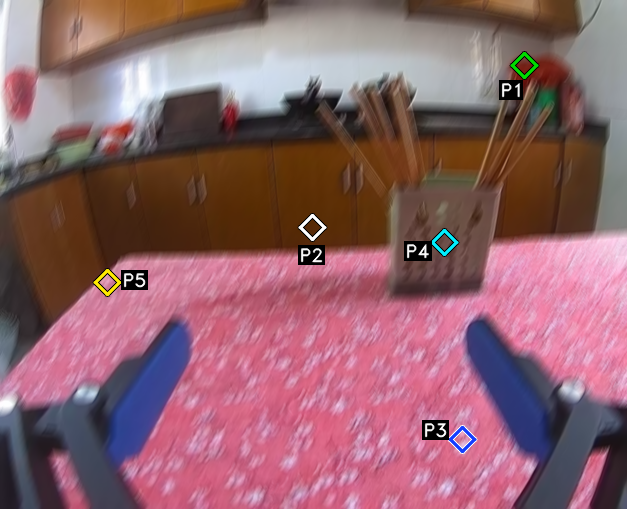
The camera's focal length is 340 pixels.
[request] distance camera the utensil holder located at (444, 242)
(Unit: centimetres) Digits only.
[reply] 37.4
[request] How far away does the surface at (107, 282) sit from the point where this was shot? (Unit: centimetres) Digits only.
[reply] 46.2
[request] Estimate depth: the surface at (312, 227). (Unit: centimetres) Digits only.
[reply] 161.2
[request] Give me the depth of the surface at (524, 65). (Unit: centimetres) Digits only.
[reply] 157.4
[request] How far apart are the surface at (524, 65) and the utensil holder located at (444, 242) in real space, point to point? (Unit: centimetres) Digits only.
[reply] 206.8
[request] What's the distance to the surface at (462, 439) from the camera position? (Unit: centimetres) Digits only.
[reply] 20.9
